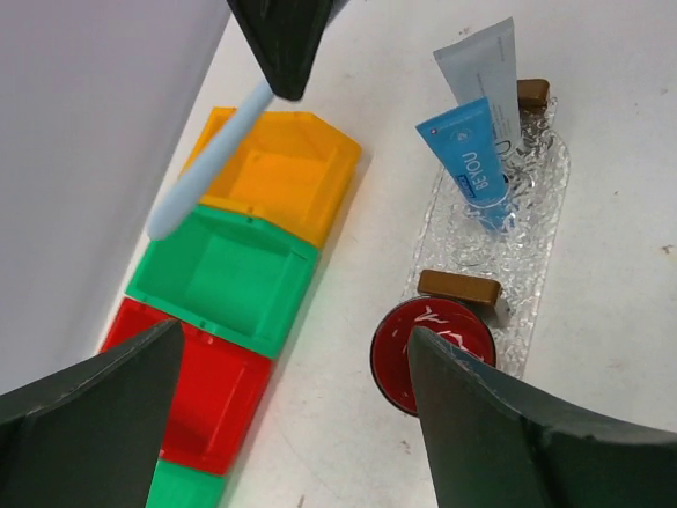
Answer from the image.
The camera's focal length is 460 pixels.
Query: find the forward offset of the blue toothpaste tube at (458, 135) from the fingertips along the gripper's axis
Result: 7.3 in
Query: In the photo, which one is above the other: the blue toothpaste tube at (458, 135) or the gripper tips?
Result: The blue toothpaste tube at (458, 135)
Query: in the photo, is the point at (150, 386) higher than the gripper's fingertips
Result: No
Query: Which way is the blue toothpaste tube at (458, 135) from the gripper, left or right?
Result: Right
